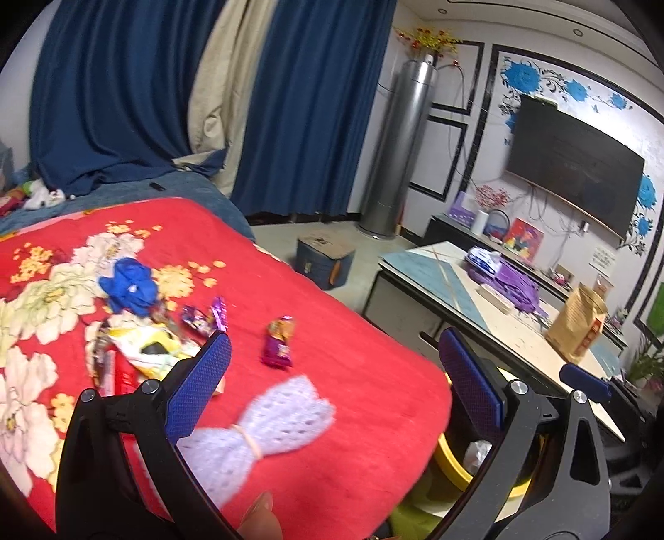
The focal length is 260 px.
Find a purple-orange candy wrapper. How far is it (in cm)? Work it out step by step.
Pixel: (278, 343)
Opposite edges: (265, 340), (290, 342)
Size in pixels = sqrt((290 - 265)^2 + (342 - 340)^2) = 25 px
True size: about 2.5 cm
Depth = focal length * true size / size in pixels = 260 * 2.5 / 25 = 26.0 cm
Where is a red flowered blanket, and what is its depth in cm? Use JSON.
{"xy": [352, 398], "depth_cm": 22.4}
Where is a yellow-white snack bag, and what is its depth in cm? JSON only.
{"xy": [145, 349], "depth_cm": 17.3}
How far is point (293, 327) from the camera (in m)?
0.281
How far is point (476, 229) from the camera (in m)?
1.818
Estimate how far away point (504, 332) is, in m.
0.671
